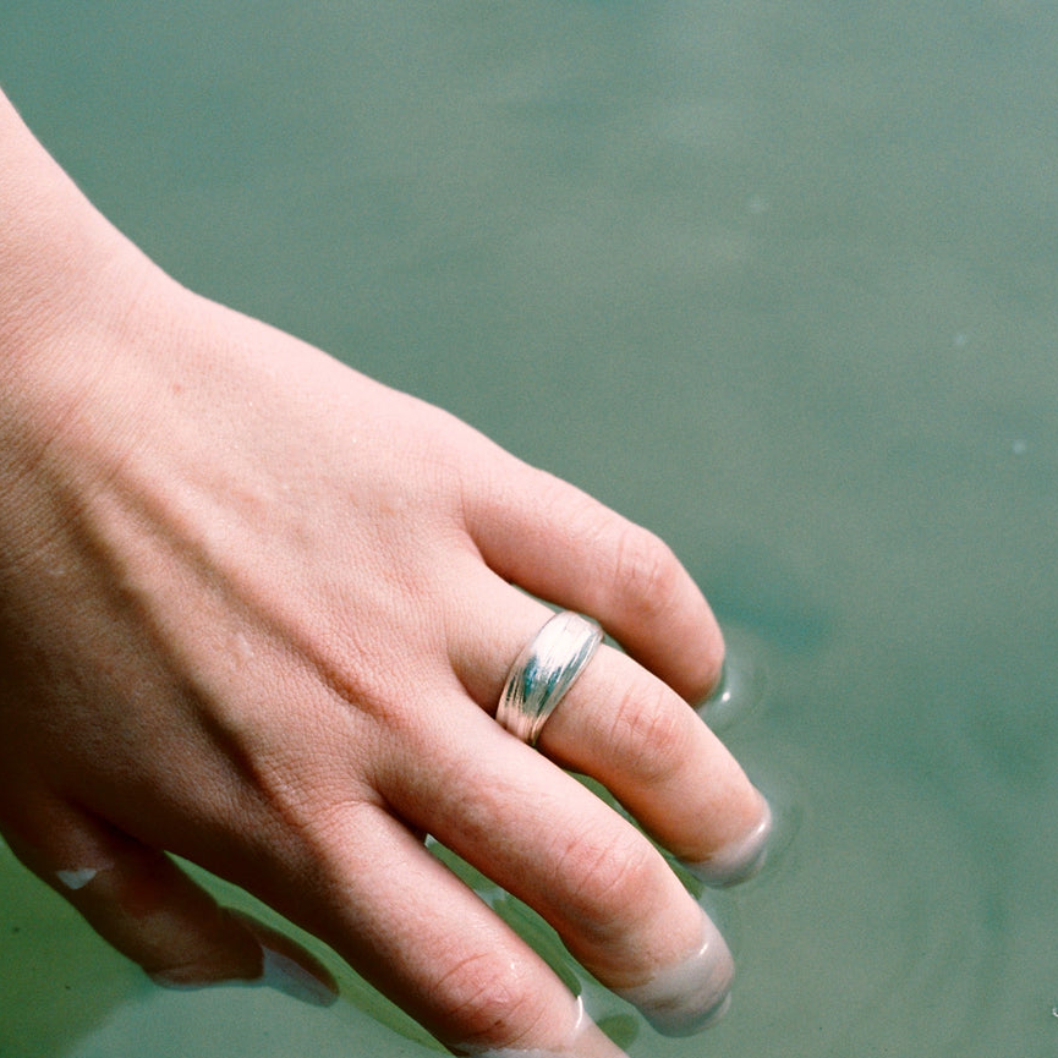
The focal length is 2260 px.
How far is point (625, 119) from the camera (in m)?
0.420
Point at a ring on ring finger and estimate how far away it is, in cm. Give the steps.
Position in the image: (546, 674)
Edge pixels: (510, 732), (584, 615)
Size in the image = sqrt((584 - 510)**2 + (732 - 615)**2) = 138 px
Physical size ~ 1.9 cm
Depth = focal length * physical size / size in the image = 2260 * 1.9 / 138 = 31.1 cm
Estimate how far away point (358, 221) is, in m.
0.416
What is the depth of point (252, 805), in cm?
30.8
